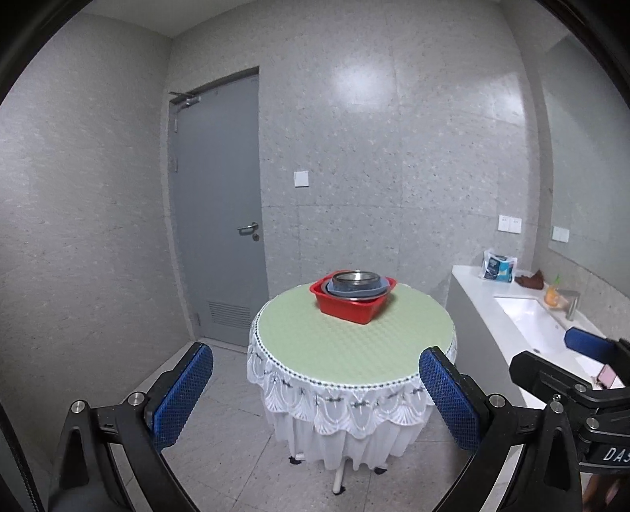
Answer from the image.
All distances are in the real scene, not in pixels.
The spot at 204,172 lies at a distance from the spot at 118,247 of about 0.8 metres.
The vector from the spot at 444,161 to the spot at 197,106 has a length of 1.7 metres.
The spot at 301,120 and the spot at 255,197 are 0.6 metres apart.
